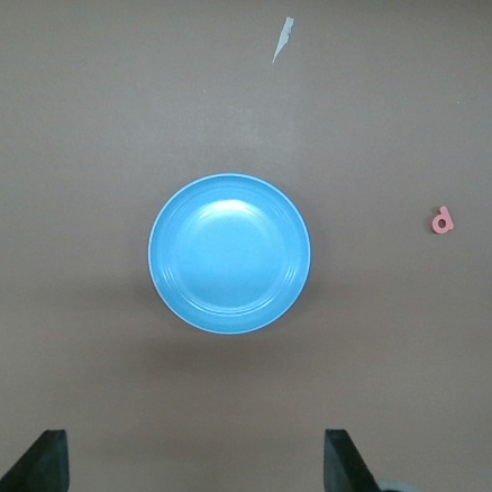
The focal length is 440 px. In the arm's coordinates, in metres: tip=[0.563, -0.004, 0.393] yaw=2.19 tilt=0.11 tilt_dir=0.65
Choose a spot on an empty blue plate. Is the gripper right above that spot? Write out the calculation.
Empty blue plate: at (229, 255)
Where the gripper would land: (215, 260)
Error right in the picture ~ 0.019 m
Error up in the picture ~ 0.006 m
Picture right, in the arm's axes = (cos(yaw), sin(yaw)) = (cos(2.19), sin(2.19)) = (-0.580, 0.814)
Picture up, in the arm's axes = (-sin(yaw), cos(yaw)) = (-0.814, -0.580)
Move = error right * picture right + error up * picture up = 0.019 * (-0.580, 0.814) + 0.006 * (-0.814, -0.580) = (-0.016, 0.012) m
Target = tip + move = (0.563, -0.004) + (-0.016, 0.012) = (0.547, 0.008) m
Distance to move = sqrt((-0.016)**2 + 0.012**2) = 0.02000 m
Lined up (within 0.02 m)? 0.02000 >= 0.02, so no
